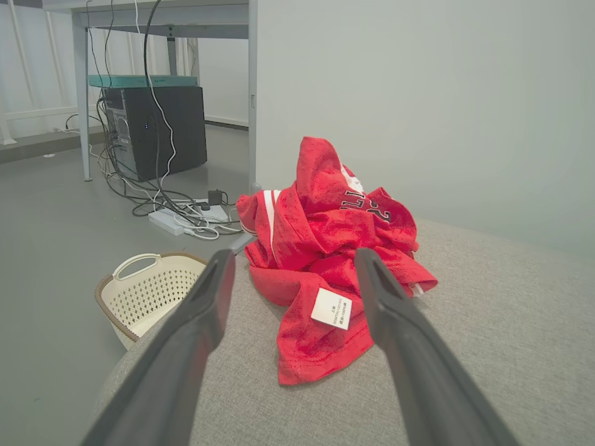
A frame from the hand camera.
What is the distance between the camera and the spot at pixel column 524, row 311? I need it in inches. 11.7 in
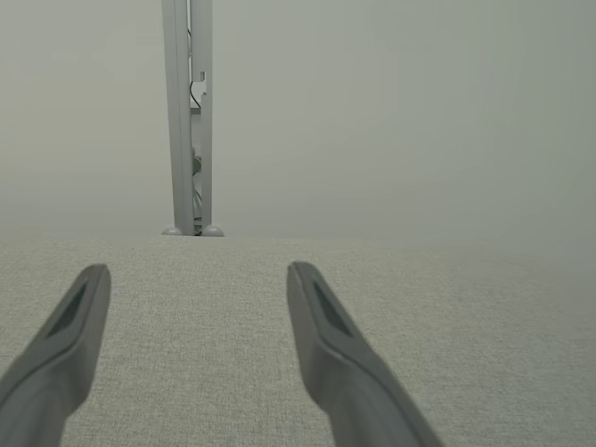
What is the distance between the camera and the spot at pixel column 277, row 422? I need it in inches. 9.7 in
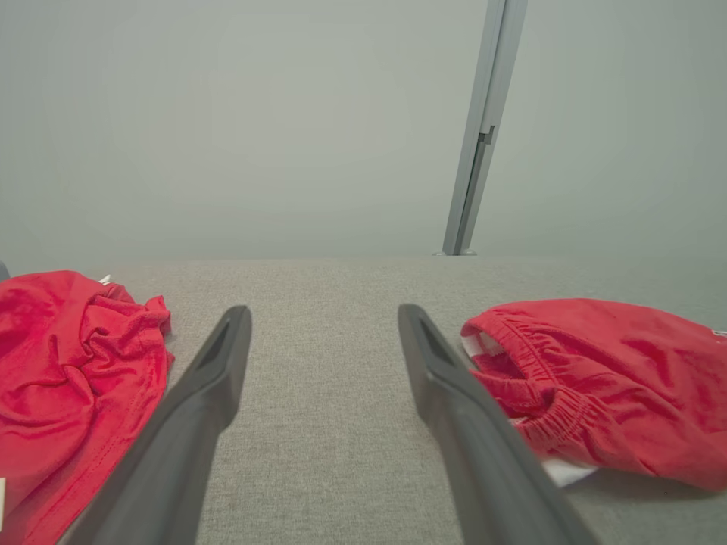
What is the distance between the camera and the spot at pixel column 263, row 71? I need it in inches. 25.1 in
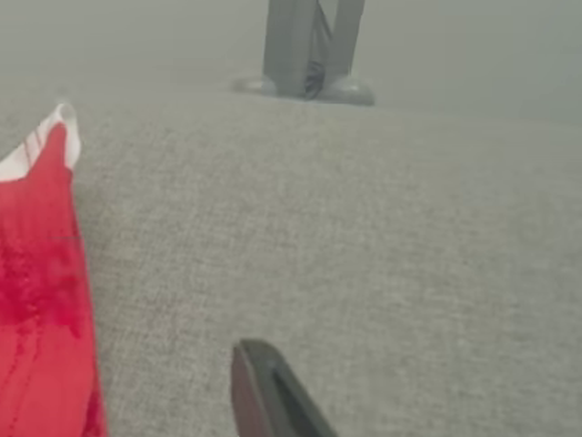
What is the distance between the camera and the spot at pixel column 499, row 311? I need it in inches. 7.0 in
